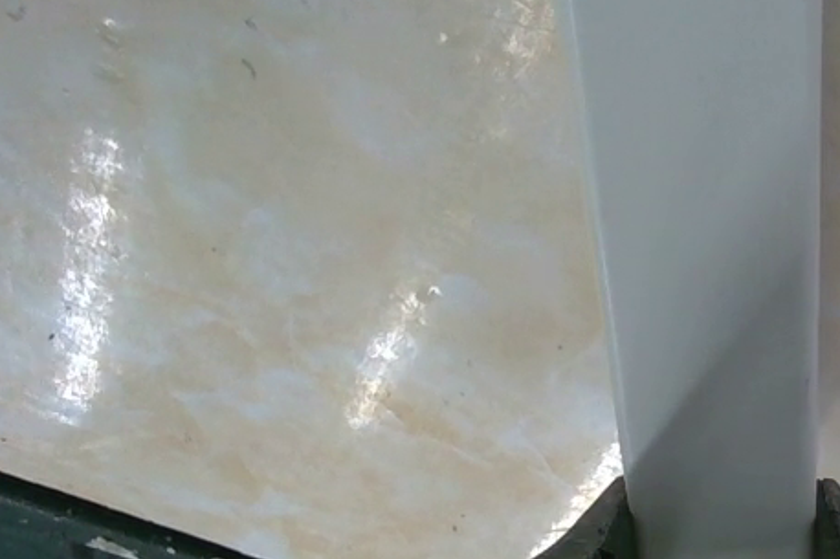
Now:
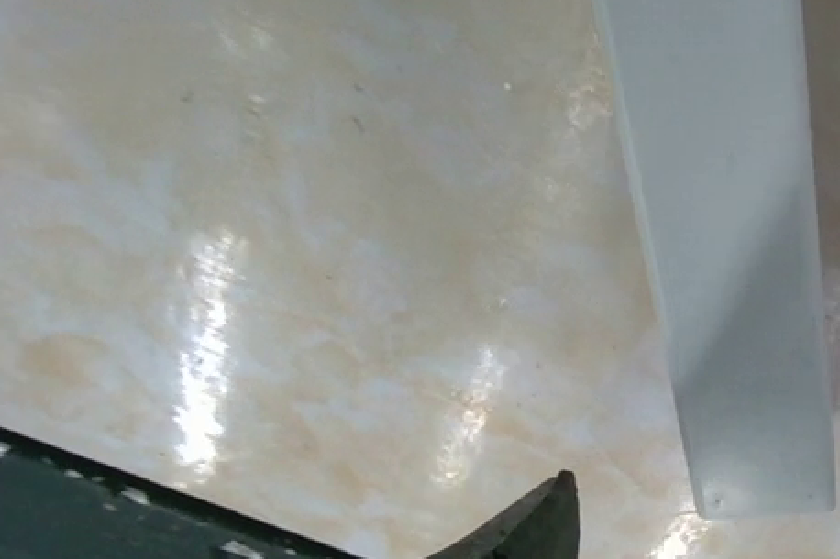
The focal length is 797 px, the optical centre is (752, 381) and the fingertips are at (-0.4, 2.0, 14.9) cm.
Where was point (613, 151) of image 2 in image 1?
[571, 129]
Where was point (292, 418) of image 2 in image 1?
[170, 406]
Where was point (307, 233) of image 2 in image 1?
[186, 196]
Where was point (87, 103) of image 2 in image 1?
out of view
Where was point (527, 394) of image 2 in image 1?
[455, 393]
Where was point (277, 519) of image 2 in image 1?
[154, 515]
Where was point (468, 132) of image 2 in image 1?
[391, 89]
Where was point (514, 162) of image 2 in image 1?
[448, 129]
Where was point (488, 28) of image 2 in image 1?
out of view
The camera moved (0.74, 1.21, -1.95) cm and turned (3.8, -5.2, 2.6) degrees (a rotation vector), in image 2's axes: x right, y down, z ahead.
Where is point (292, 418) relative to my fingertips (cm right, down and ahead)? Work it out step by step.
In image 1: (170, 406)
Lens distortion: small
Corrected for the turn = (170, 406) rotated by (-3.8, 5.2, -2.6) degrees = (274, 480)
Parallax in y = 480 - 418 = 62 px
Pixels from centre = 480 - 381 = 99 px
Depth = (focal length * move down - pixels from centre * move ahead) / parallax = (797 * 1.21 - 99 * (-1.95)) / 62 = (964.37 - (-193.05)) / 62 = 1157.42 / 62 = 18.7 cm
Right of the camera = (x - centre x) * depth / focal length = (292 - 752) * 18.7 / 797 = -10.8 cm
Down from the camera = (y - centre y) * depth / focal length = (418 - 381) * 18.7 / 797 = 0.9 cm
From the fingertips = (right, down, depth) - fingertips = (-10.8, 0.9, 18.7) - (-0.4, 2.0, 14.9) = (-10.4, -1.1, 3.8) cm
Between the fingers? no
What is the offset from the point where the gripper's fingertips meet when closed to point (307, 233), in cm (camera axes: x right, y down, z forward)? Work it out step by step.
In image 1: (186, 196)
Lens distortion: small
Corrected for the turn = (186, 196) rotated by (-3.8, 5.2, -2.6) degrees = (288, 282)
Parallax in y = 282 - 233 = 49 px
Pixels from centre = 282 - 381 = -99 px
Depth = (focal length * move down - pixels from centre * move ahead) / parallax = (797 * 1.21 - (-99) * (-1.95)) / 49 = (964.37 - 193.05) / 49 = 771.32 / 49 = 15.7 cm
Right of the camera = (x - centre x) * depth / focal length = (307 - 752) * 15.7 / 797 = -8.8 cm
Down from the camera = (y - centre y) * depth / focal length = (233 - 381) * 15.7 / 797 = -2.9 cm
From the fingertips = (right, down, depth) - fingertips = (-8.8, -2.9, 15.7) - (-0.4, 2.0, 14.9) = (-8.4, -4.9, 0.8) cm
Between the fingers? no
